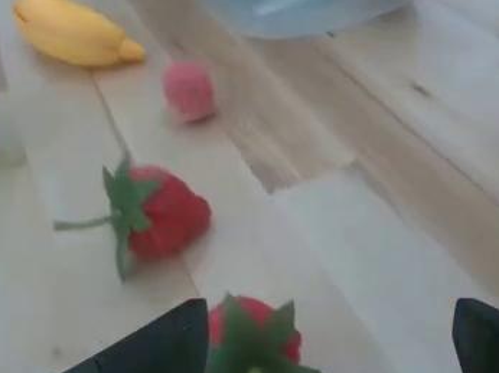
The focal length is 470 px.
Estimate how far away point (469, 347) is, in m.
0.10
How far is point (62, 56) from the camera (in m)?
0.26
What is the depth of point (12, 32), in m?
0.30
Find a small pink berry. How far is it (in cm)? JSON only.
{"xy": [186, 79], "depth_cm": 21.4}
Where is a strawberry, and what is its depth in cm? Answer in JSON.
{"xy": [255, 370], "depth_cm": 12.8}
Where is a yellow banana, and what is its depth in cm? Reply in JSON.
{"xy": [64, 29], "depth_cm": 24.8}
